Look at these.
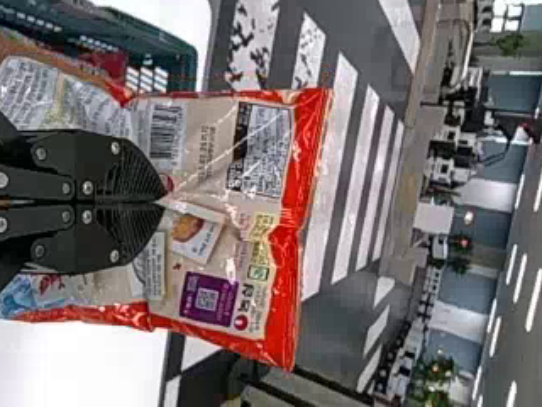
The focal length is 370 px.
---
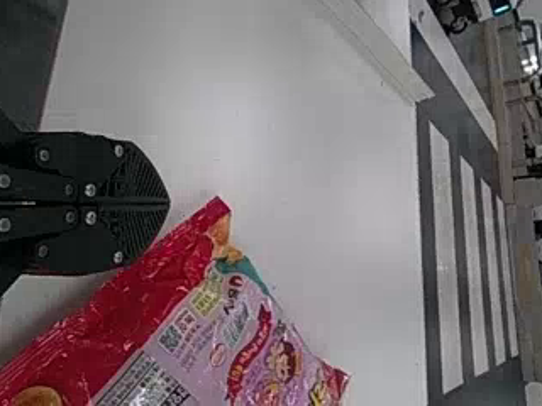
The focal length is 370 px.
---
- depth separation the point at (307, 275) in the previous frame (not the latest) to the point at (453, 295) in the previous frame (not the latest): 966 cm
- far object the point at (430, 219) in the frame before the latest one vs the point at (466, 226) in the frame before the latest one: The point at (466, 226) in the frame before the latest one
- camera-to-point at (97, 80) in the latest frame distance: 24 cm
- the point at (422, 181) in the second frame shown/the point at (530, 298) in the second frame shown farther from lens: The point at (530, 298) in the second frame shown
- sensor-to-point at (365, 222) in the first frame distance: 487 cm
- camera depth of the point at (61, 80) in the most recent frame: 22 cm
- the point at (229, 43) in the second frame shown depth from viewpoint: 34 cm
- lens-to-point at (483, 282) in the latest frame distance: 404 cm
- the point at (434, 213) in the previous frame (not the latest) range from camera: 813 cm
